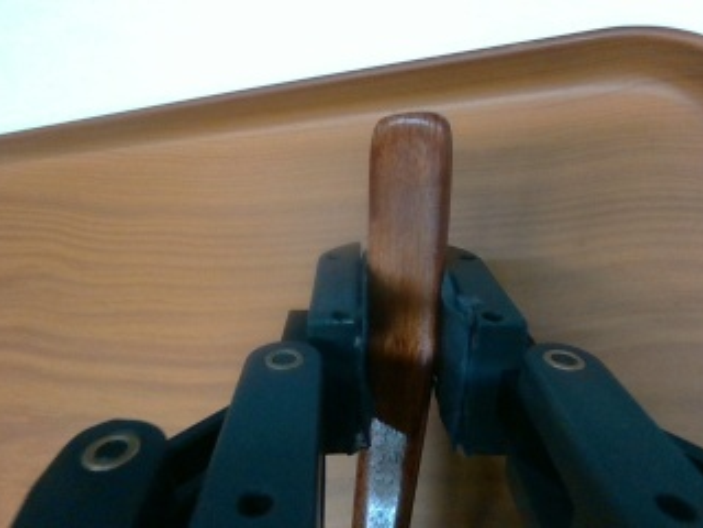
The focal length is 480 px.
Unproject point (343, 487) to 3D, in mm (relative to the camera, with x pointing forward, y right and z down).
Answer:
(100, -2, 47)

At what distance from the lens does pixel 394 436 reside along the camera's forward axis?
0.274ft

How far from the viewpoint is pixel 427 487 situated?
0.108 metres

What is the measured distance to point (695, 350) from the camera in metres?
0.096

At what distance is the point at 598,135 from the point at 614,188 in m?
0.015

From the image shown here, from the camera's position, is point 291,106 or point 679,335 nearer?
point 679,335

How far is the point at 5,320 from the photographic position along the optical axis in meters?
0.182

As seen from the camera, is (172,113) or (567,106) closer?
(567,106)

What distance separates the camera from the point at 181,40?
0.199 metres

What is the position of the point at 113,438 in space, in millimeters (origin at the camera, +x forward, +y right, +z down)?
(58, -29, 21)

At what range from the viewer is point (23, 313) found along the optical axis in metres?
0.180

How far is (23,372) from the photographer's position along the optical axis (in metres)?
0.170

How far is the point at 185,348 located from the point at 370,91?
9.6 cm

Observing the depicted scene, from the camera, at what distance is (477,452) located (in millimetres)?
78

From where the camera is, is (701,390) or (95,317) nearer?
(701,390)

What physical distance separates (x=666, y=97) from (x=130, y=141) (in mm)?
176

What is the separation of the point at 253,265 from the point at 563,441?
107 millimetres

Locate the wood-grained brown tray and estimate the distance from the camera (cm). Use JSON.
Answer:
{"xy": [104, 240], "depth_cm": 17.5}

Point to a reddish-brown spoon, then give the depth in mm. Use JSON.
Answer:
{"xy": [407, 265], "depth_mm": 78}
